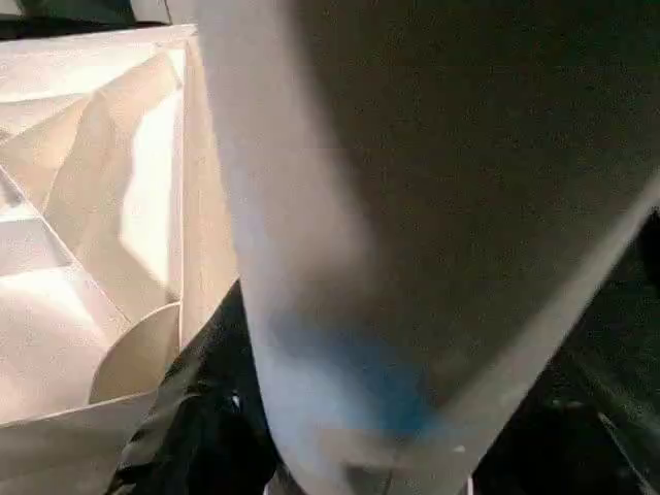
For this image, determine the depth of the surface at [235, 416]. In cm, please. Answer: Depth: 6.7 cm.
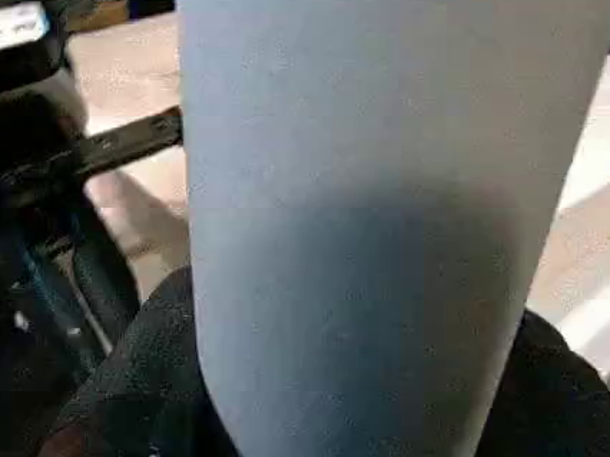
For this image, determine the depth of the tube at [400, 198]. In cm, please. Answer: Depth: 5.0 cm.
